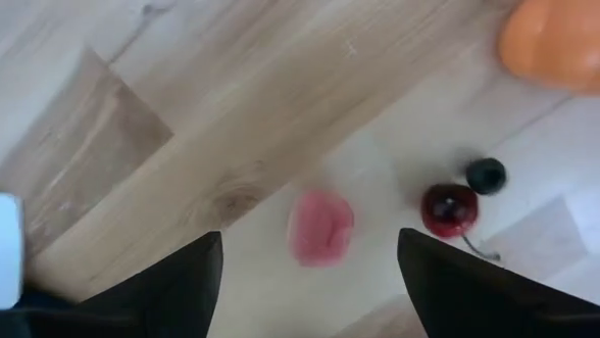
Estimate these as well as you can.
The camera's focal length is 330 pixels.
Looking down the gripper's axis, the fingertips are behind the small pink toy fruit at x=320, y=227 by 2.6 cm.
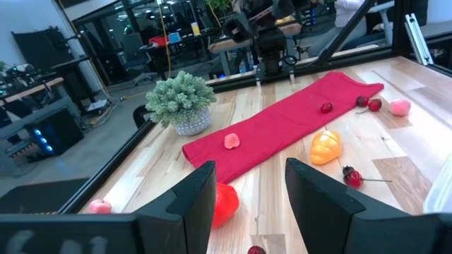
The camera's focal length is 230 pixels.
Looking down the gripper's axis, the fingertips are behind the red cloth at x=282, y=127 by 34.3 cm.
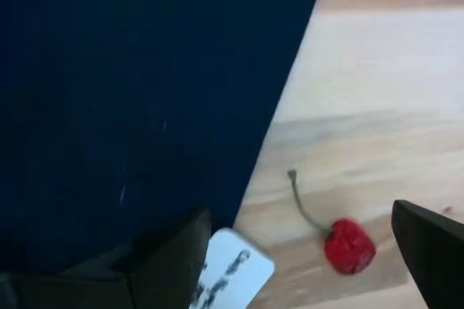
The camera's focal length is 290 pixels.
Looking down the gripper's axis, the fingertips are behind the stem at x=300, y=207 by 2.1 cm.
